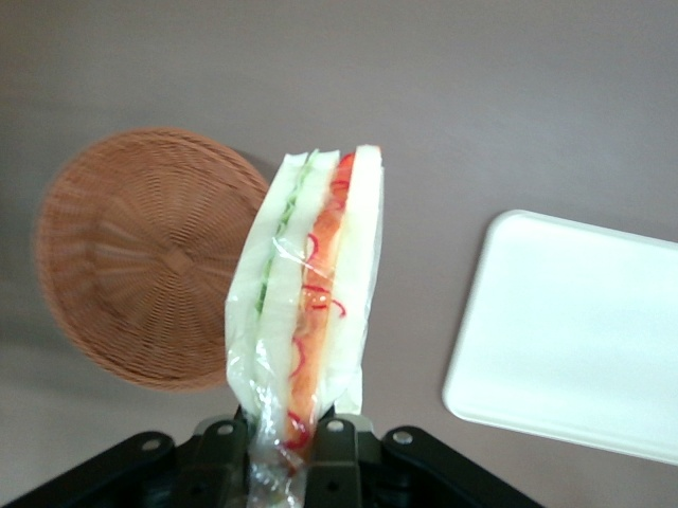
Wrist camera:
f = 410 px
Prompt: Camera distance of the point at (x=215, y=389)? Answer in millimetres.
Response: about 528 mm

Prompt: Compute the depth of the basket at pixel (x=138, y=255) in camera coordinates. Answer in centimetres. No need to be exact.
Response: about 48 cm

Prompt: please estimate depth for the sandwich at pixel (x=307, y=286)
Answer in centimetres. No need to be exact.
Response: about 13 cm

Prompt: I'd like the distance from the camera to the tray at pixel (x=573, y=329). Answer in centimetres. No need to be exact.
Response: about 49 cm

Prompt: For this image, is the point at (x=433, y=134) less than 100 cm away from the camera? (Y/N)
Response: Y

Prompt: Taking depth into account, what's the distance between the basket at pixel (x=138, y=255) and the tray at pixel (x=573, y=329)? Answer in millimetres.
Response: about 525 mm

